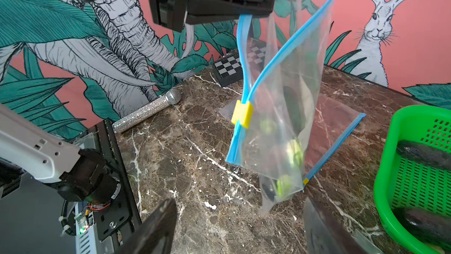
[request] The green basket at (409, 184) sideways from the fingers: how far in cm? Leave out the unit. Positive means left.
[reply] -33.8
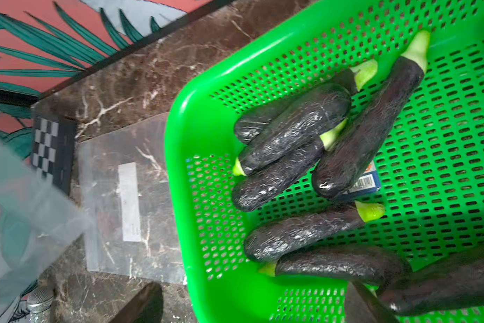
[request] The dark purple eggplant at (283, 236) sideways from the fingers: how far in cm? Leave out the unit. Use signs: + is left.
[reply] -3.3
